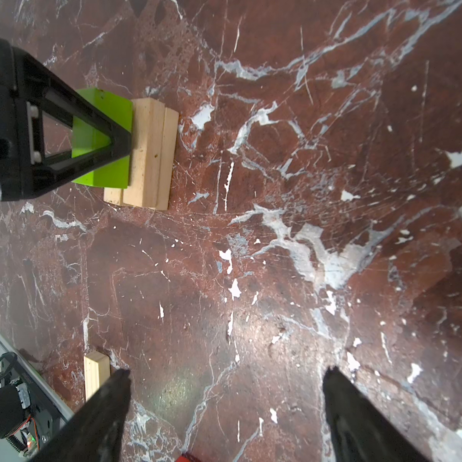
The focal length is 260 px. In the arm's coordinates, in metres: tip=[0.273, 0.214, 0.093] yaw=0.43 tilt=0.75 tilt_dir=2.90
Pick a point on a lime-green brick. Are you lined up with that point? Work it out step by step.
Lime-green brick: at (111, 175)
Where the gripper would land, going straight down: (300, 315)
Gap right in the picture ≈ -0.121 m
Gap up in the picture ≈ 0.086 m
Picture right, in the arm's axes = (cos(yaw), sin(yaw)) = (cos(0.43), sin(0.43)) = (0.909, 0.417)
Picture up, in the arm's axes = (-sin(yaw), cos(yaw)) = (-0.417, 0.909)
Move = gap right · picture right + gap up · picture up = -0.121 · (0.909, 0.417) + 0.086 · (-0.417, 0.909) = (-0.146, 0.028) m
Goal = tip + move = (0.273, 0.214) + (-0.146, 0.028) = (0.127, 0.242) m
Distance to move = √((-0.146)² + 0.028²) = 0.149 m
Lined up (within 0.02 m)? 0.149 ≥ 0.02, so no
